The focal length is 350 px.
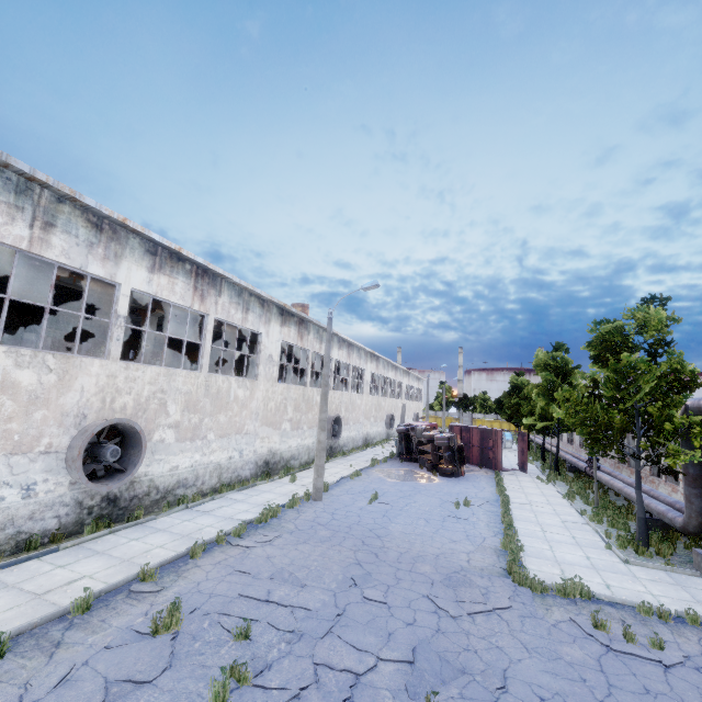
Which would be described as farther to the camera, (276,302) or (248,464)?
(276,302)

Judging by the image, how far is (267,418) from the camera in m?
20.0

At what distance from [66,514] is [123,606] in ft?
15.7

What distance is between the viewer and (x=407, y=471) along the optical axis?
2469 cm

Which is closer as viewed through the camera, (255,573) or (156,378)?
(255,573)

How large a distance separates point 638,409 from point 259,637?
1519cm

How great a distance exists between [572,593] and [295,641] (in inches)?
275

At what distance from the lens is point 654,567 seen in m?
10.9

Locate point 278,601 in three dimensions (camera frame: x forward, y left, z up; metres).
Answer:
(7.73, 1.61, -5.52)

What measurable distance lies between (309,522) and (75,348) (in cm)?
976

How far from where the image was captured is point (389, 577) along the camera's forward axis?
9.29 metres

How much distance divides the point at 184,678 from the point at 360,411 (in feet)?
96.7

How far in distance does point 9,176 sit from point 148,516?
11226 mm

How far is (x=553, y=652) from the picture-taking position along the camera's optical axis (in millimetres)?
6770

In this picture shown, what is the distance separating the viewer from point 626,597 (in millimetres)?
9039

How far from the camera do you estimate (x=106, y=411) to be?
37.8ft

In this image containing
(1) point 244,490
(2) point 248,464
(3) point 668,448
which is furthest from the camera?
(2) point 248,464

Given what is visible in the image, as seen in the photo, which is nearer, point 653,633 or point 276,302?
point 653,633

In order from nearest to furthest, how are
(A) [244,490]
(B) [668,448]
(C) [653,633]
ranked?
(C) [653,633] → (B) [668,448] → (A) [244,490]

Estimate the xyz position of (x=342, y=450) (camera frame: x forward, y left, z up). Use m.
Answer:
(30.14, 0.71, -8.52)

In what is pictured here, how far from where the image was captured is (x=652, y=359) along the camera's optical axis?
13719mm

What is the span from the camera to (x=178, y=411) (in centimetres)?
1418

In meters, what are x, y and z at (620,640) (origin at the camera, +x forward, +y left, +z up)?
(7.26, -5.57, -5.98)
